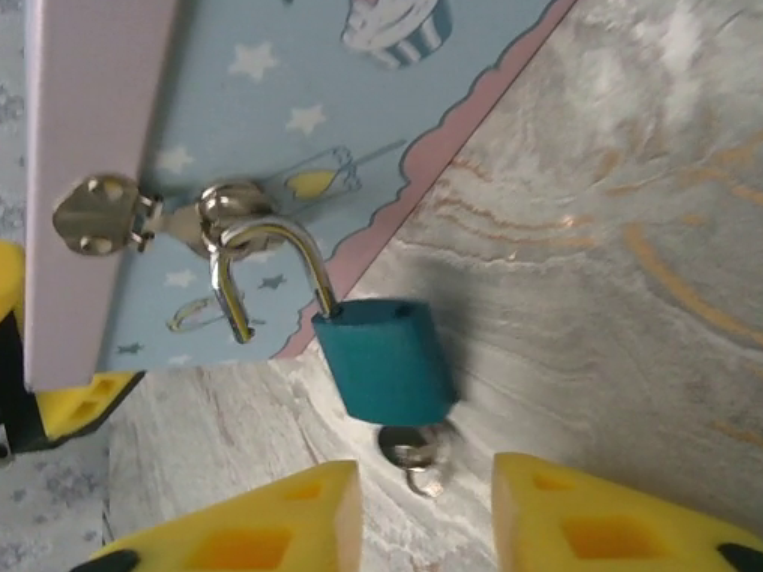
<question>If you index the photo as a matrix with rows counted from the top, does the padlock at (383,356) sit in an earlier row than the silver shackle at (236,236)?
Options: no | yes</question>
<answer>no</answer>
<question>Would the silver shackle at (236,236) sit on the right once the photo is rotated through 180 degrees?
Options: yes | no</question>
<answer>yes</answer>
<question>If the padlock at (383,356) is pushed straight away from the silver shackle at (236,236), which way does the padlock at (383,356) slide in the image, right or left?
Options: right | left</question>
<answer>right</answer>
